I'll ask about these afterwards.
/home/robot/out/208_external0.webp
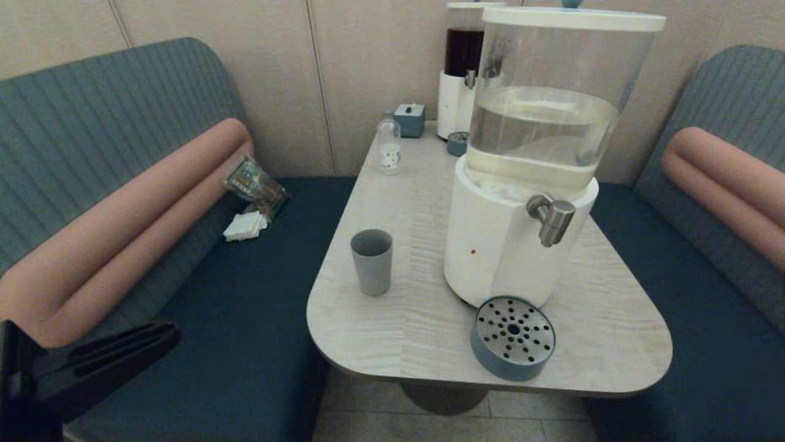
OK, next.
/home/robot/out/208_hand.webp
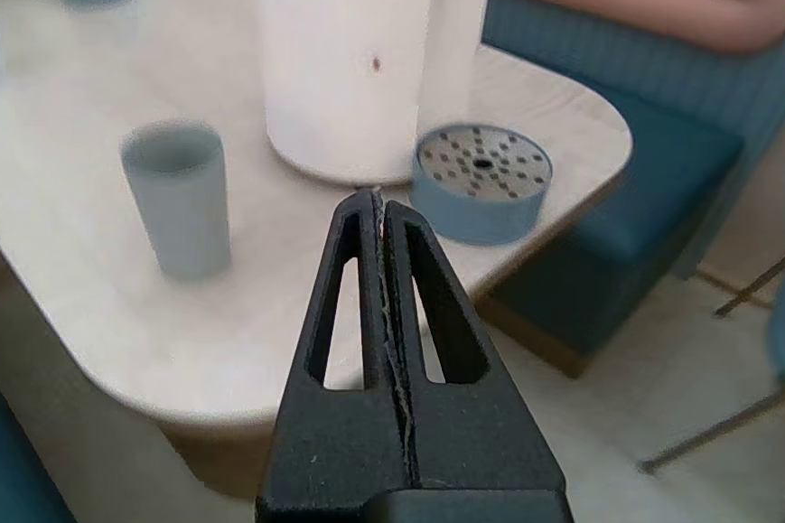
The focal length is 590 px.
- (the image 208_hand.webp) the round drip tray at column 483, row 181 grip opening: 0.116m
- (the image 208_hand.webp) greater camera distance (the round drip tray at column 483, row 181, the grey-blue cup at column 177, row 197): the round drip tray
